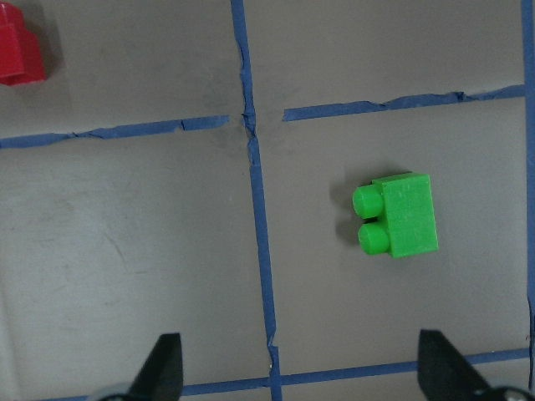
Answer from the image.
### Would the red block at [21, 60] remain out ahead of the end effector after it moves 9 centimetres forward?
yep

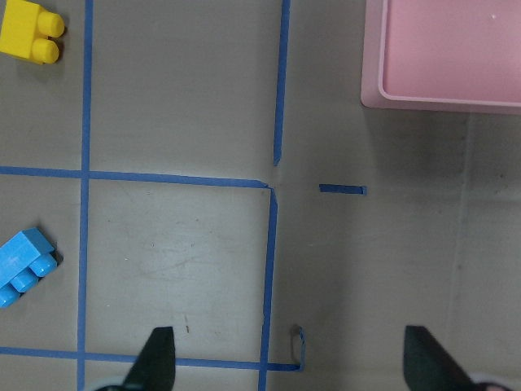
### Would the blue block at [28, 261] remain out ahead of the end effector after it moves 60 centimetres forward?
nope

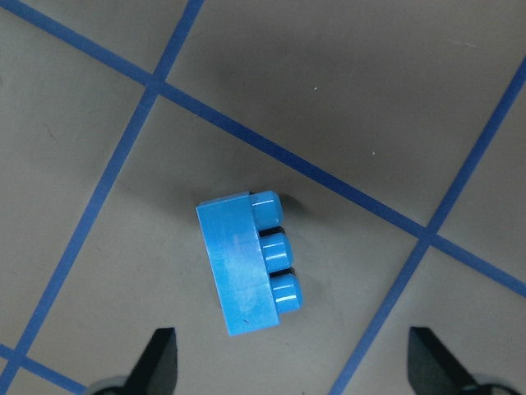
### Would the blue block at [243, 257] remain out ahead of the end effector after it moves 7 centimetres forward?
yep

